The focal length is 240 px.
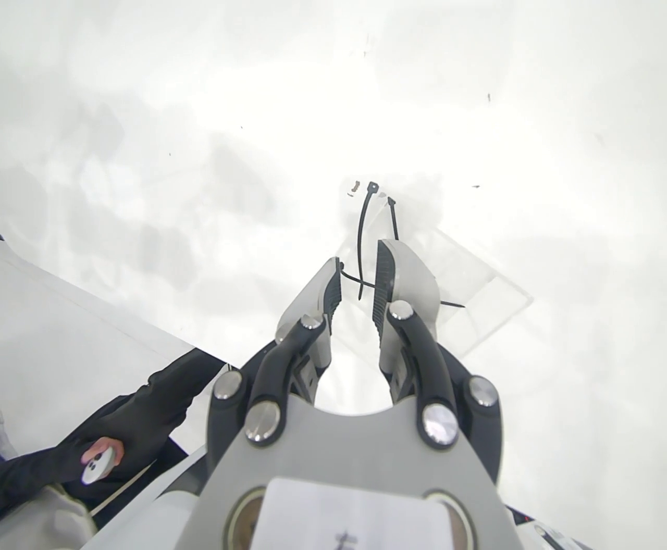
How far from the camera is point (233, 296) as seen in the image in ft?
0.720

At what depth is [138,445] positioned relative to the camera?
59.3 centimetres

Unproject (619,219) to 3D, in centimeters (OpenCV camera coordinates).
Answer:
(14.2, -2.0, 12.3)

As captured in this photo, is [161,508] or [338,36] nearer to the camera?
[338,36]

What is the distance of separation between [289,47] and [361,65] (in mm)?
51

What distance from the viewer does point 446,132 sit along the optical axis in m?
0.137

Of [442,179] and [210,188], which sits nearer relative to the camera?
[442,179]

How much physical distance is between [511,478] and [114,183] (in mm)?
436

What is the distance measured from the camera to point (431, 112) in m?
0.136

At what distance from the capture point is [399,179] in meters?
0.151

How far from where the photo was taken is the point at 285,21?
0.147 metres

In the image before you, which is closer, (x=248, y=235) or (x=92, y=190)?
(x=248, y=235)

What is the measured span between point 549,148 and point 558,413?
0.171m

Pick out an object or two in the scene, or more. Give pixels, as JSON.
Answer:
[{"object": "clear plastic sheet", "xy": [484, 292]}]

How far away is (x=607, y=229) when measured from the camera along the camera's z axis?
0.413 ft

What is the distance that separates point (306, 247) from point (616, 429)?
24.2 centimetres

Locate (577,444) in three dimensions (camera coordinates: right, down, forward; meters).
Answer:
(0.153, 0.128, 0.159)

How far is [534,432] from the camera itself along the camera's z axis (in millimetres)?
166
